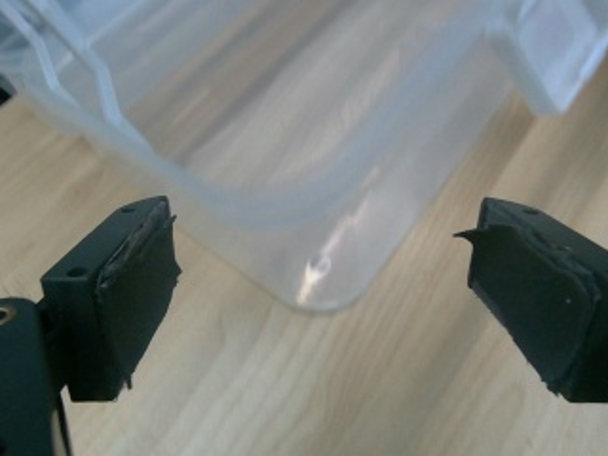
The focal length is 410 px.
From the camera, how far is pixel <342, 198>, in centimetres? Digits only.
23.8

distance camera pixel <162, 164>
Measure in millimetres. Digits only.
286

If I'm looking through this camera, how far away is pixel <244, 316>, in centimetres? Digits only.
21.2

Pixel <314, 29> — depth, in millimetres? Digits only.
336

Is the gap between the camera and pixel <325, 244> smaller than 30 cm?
yes

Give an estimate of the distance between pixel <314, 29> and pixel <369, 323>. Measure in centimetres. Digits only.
25.2

